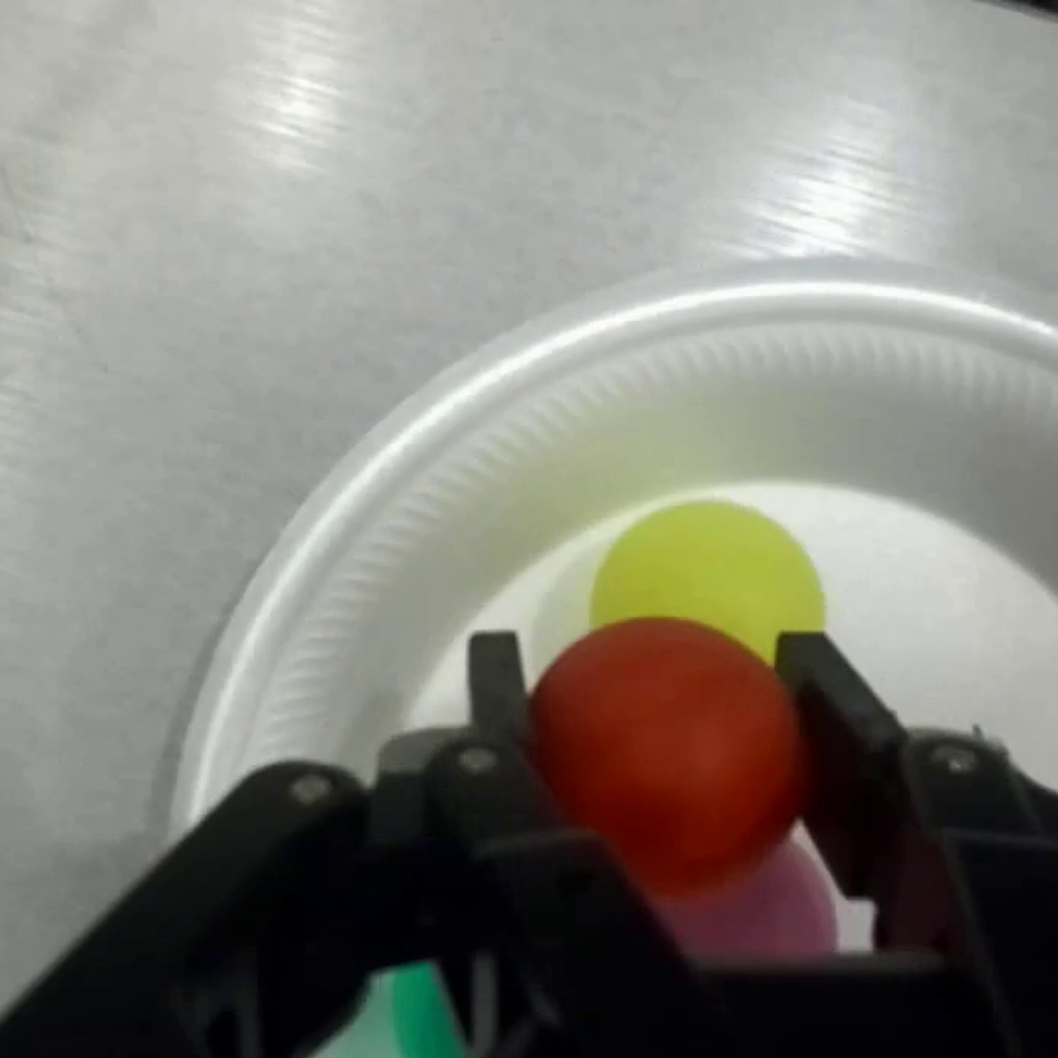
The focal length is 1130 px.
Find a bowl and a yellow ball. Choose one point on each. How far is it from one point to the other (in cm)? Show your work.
Bowl: at (404, 555), depth ~ 20.2 cm
Yellow ball: at (707, 562), depth ~ 21.0 cm
Difference in the image plane ~ 5.6 cm
Depth difference = 21.0 - 20.2 = 0.8 cm
Distance = sqrt(difference in the image plane**2 + depth difference**2) = sqrt(5.6**2 + 0.8**2) = 5.7 cm
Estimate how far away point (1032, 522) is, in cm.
20.9
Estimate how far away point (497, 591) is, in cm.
21.5
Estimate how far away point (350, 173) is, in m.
0.219
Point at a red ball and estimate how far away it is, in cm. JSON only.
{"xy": [668, 756], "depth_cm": 14.4}
